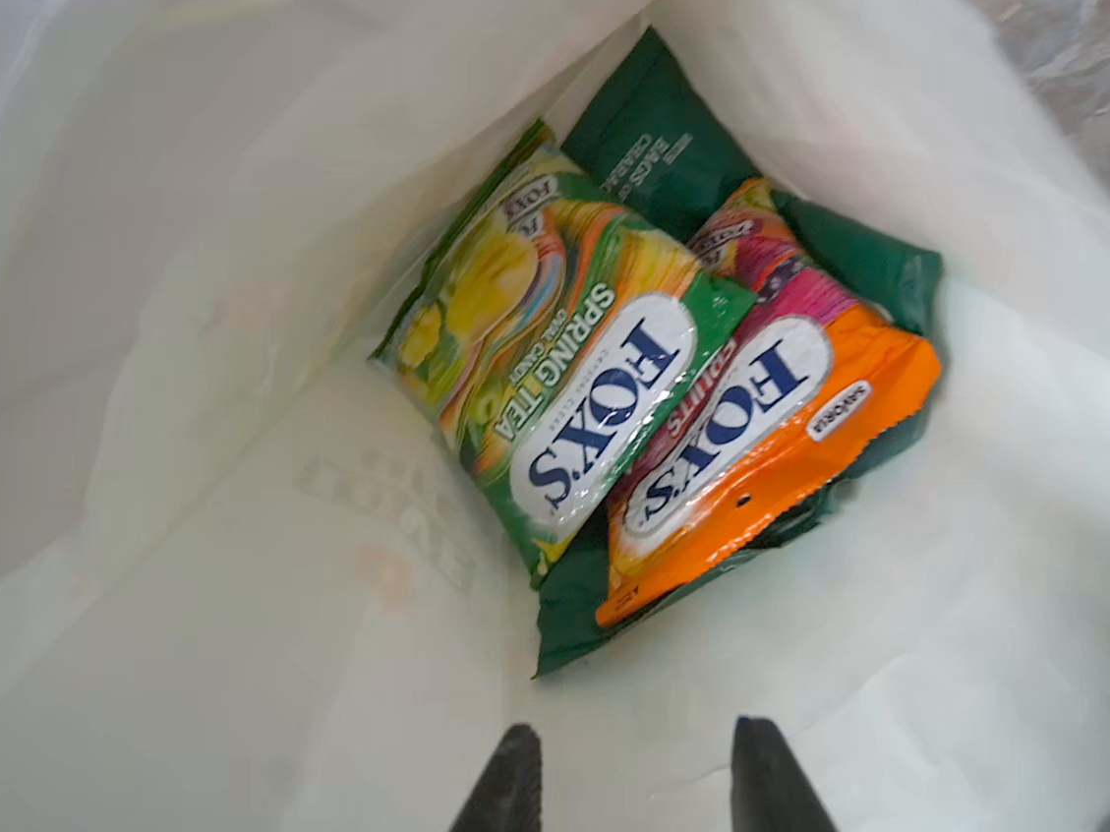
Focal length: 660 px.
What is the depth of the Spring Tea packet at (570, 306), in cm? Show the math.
Physical size ≈ 12.0 cm
Endpoints: (455, 454), (641, 217)
Apparent size = √((641 − 455)² + (454 − 217)²) = 301 px
Depth = focal length × physical size ÷ apparent size = 660 × 12.0 ÷ 301 = 26.3 cm
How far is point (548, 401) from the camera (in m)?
0.26
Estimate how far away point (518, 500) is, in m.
0.26
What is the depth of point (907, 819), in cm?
15.7
